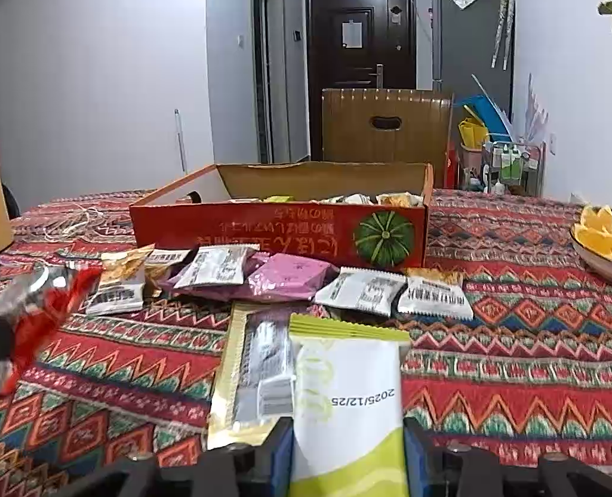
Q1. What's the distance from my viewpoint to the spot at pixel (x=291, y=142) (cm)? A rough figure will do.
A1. I'd say 456 centimeters.

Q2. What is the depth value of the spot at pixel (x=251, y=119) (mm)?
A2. Estimated at 3581 millimeters.

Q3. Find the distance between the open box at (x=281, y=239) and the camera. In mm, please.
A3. About 444 millimeters from the camera.

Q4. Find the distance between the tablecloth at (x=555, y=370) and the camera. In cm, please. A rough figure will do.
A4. The tablecloth at (x=555, y=370) sits about 26 centimeters away.

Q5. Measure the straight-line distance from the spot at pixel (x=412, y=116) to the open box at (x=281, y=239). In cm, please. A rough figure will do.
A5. About 97 centimeters.

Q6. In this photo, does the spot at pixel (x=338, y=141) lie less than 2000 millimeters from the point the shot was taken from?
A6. Yes.

